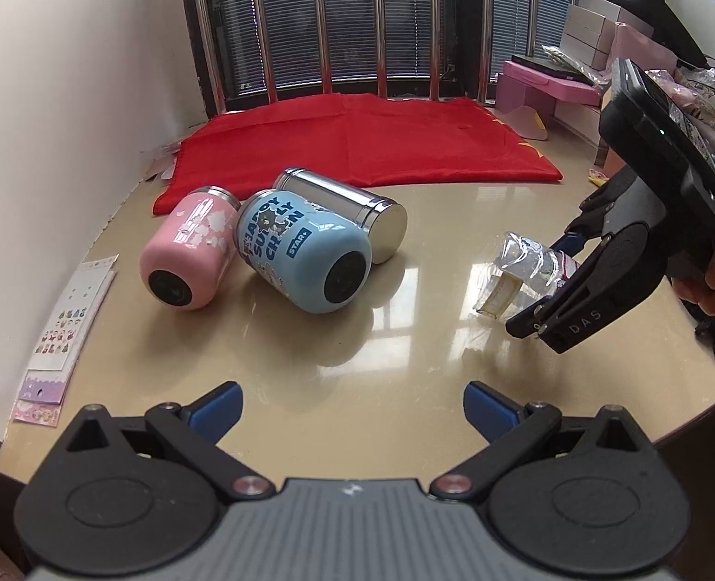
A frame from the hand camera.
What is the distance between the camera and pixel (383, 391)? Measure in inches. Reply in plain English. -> From where the picture was taken, pixel (383, 391) is about 9.8 in away.
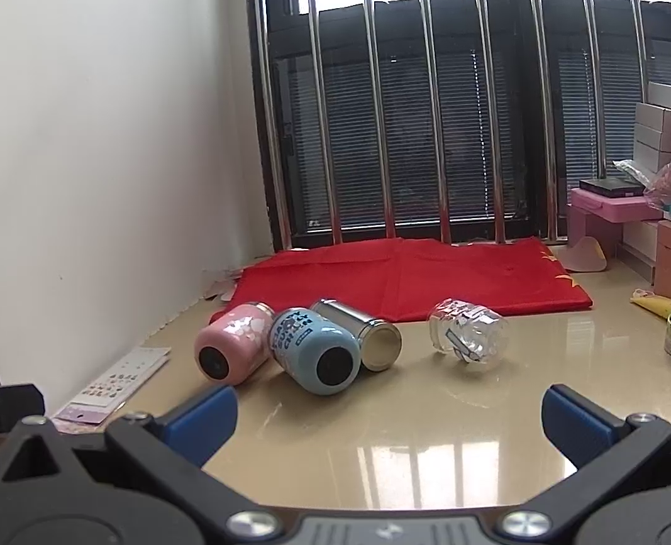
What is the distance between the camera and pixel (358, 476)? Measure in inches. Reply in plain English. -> From where the picture was taken, pixel (358, 476) is about 15.3 in away.
